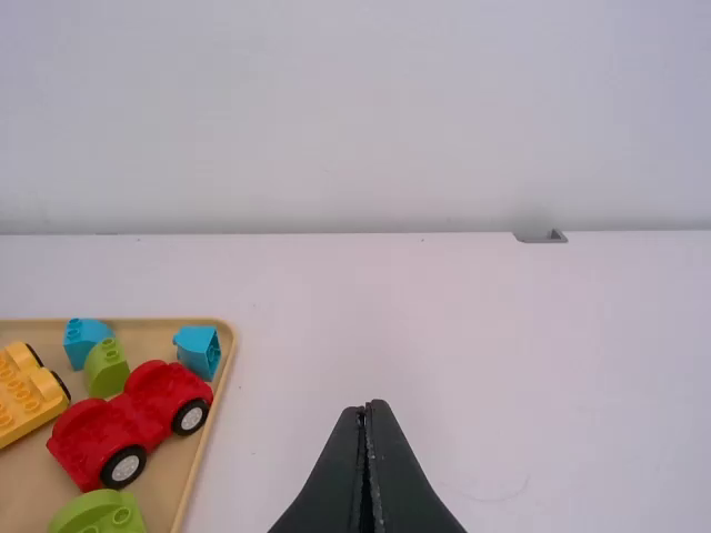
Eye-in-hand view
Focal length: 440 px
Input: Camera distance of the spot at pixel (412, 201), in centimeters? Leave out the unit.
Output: 57.9
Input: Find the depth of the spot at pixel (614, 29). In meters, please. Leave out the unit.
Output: 0.480
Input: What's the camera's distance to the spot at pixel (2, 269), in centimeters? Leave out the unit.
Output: 48.1
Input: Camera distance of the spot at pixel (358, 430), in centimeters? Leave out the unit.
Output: 7.8
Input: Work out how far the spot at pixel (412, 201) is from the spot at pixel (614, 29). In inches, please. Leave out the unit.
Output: 11.7
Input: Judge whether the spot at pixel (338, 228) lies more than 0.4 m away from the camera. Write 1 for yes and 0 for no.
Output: 1
